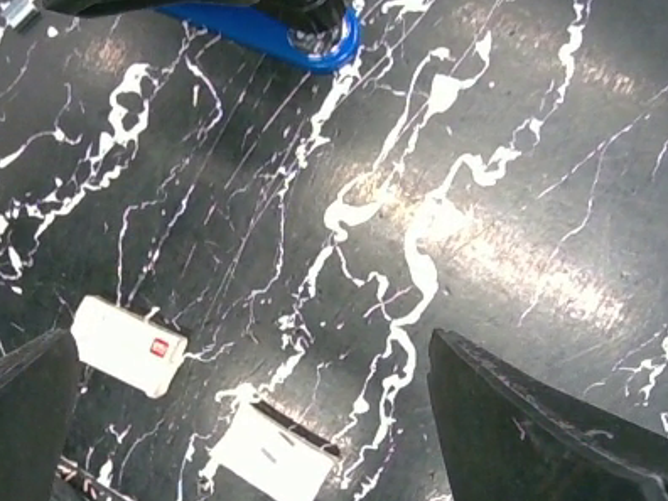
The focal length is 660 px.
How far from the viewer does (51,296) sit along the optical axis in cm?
33.6

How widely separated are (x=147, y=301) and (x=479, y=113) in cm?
18.9

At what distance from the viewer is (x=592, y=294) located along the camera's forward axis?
318mm

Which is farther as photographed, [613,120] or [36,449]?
[613,120]

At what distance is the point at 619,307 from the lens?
1.039 feet

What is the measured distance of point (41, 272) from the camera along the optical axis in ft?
1.108

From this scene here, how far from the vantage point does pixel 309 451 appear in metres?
0.308

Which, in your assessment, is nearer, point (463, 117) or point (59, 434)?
point (59, 434)

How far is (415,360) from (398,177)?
88mm

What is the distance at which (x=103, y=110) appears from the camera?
1.121 ft

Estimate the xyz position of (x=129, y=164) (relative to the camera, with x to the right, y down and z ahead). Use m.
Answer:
(-0.108, -0.045, 0.338)

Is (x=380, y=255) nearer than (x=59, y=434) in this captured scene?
No

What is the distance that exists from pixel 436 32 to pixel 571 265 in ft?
0.422

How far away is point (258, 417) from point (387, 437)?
0.062 meters

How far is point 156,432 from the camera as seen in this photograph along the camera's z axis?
0.327 m

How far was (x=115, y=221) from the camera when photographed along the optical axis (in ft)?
1.105

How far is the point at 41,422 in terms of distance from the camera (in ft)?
0.392

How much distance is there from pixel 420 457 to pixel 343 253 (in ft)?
0.340

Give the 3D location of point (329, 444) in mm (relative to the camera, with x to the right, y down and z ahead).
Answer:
(-2, 94, 321)

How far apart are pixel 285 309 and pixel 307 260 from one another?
2.6cm

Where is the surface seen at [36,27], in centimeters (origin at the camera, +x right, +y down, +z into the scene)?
(-16.3, -12.3, 34.8)
